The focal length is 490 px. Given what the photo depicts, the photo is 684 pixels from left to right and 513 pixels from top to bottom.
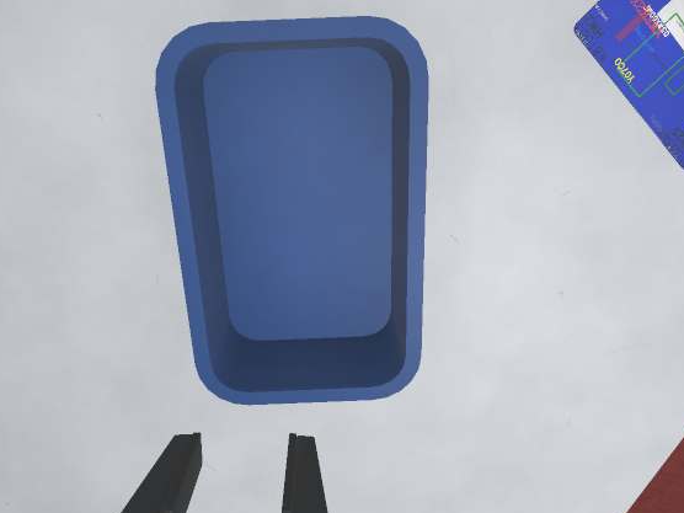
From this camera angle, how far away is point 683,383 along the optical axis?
266 millimetres

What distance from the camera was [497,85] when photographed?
8.34 inches

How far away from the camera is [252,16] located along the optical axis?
19.9 cm

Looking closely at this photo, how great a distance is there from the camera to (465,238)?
234 mm

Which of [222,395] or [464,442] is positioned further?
[464,442]

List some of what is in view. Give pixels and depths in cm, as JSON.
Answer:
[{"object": "tray", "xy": [299, 203], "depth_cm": 22.2}, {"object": "card", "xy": [664, 51], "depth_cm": 20.9}]

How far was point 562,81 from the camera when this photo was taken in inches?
8.37

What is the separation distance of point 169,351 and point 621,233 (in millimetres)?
227

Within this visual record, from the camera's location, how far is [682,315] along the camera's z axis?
0.828 ft

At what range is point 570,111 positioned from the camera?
217 mm

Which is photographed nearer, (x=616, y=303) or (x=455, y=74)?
(x=455, y=74)

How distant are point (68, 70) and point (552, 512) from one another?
1.115ft

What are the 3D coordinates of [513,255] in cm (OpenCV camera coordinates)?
(8.2, -0.1, 23.8)

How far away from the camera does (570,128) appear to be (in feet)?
0.72

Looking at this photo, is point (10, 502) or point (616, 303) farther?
point (10, 502)

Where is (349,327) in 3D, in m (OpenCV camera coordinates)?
(0.004, 0.035, 0.244)
